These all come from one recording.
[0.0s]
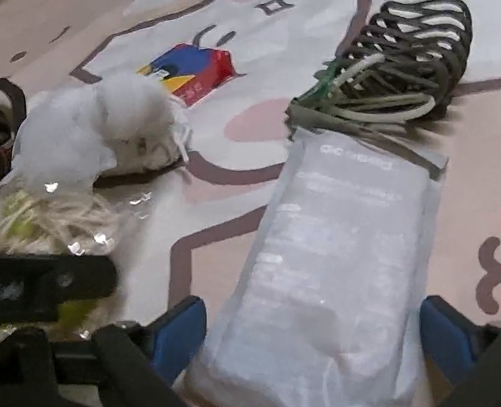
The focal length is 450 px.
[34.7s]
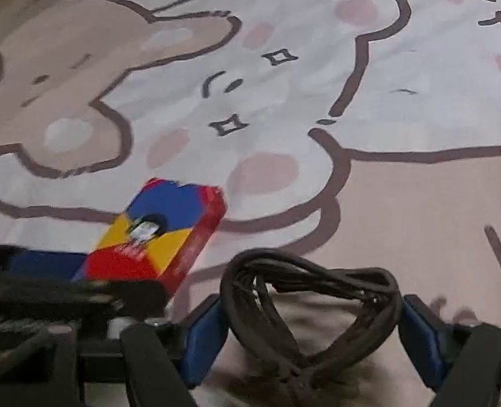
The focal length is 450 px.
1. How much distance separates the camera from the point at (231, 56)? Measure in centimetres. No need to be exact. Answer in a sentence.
The point at (231, 56) lies at roughly 42cm from the camera.
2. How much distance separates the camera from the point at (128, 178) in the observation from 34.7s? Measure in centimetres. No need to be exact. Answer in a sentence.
The z-distance from the camera to the point at (128, 178) in the observation from 34.7s is 32cm.
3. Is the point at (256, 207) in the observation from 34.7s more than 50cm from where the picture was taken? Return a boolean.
false
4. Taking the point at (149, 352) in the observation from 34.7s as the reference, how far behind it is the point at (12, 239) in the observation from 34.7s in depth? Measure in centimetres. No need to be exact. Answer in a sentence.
Seen from the camera, the point at (12, 239) in the observation from 34.7s lies further off than the point at (149, 352) in the observation from 34.7s by about 22cm.
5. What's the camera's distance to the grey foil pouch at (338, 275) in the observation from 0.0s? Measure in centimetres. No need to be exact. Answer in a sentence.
Along the camera's viewing axis, the grey foil pouch at (338, 275) in the observation from 0.0s is 14cm out.
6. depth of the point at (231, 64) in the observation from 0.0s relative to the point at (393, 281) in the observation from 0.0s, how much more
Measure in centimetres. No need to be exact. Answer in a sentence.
The distance from the camera to the point at (231, 64) in the observation from 0.0s minus the distance to the point at (393, 281) in the observation from 0.0s comes out to 18cm.
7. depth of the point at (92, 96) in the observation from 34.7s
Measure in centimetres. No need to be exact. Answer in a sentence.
The camera depth at the point at (92, 96) in the observation from 34.7s is 43cm.
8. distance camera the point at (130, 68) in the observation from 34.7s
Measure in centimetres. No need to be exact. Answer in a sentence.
The image puts the point at (130, 68) in the observation from 34.7s at a depth of 45cm.
